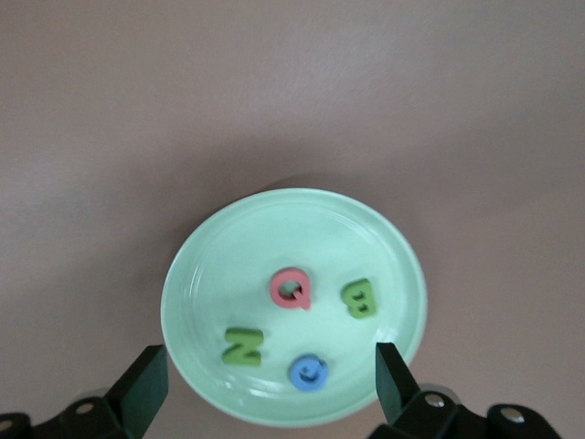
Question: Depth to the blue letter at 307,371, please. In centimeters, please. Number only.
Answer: 29.6

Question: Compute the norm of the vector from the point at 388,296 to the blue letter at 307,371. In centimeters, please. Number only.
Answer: 9.3

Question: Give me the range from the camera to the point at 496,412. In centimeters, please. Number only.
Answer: 9.6

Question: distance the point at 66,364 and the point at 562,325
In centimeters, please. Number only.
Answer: 43.1

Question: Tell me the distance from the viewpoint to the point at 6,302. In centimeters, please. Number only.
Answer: 27.5

